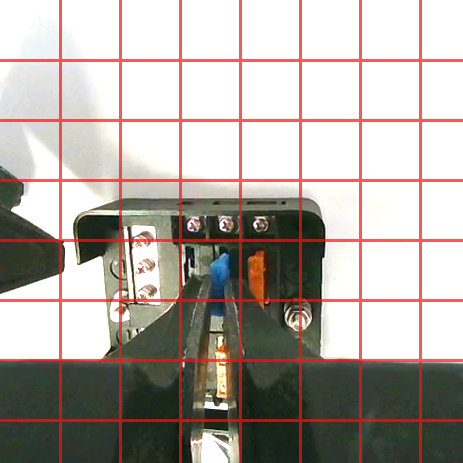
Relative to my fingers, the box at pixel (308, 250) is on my right.
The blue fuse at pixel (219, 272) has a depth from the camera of 13.9 cm.
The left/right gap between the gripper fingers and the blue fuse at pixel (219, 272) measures 0.4 cm to the right.
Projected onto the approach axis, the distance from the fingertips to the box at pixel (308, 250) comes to 0.7 cm.
